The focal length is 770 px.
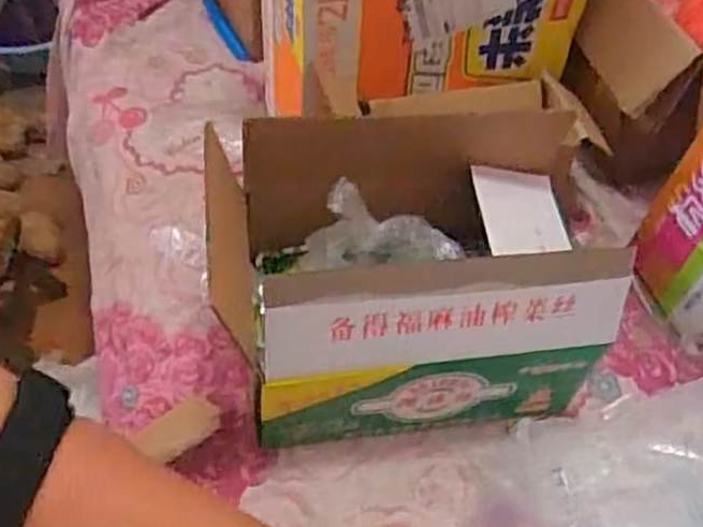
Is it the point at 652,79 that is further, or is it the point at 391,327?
the point at 652,79

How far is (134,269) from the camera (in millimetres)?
921

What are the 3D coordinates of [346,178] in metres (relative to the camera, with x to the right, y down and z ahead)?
(-0.005, -0.087, 0.790)

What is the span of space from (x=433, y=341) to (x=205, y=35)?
65.5 centimetres

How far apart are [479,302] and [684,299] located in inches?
13.29

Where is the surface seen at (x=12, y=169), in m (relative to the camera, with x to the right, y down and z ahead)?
(-0.672, -0.188, 1.581)

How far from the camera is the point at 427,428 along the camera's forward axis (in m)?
0.814

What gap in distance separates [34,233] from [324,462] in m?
0.949

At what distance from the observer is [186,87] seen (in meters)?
1.082

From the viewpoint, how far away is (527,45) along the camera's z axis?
0.927 metres

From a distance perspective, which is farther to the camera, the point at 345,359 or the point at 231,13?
the point at 231,13

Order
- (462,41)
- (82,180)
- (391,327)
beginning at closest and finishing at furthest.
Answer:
1. (391,327)
2. (462,41)
3. (82,180)

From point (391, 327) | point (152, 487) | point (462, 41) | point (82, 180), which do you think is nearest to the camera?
point (152, 487)

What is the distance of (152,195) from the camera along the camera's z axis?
3.068 feet

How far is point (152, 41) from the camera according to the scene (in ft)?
3.604

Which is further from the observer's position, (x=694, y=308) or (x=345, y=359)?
(x=694, y=308)

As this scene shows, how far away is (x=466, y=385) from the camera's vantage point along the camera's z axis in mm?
732

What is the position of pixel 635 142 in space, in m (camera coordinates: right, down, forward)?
(0.367, -0.156, 0.974)

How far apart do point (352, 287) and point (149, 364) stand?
1.052ft

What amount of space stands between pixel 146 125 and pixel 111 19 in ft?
0.757

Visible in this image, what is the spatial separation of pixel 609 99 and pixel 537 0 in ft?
0.530

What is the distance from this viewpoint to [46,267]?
1490mm

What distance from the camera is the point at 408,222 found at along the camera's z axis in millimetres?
812
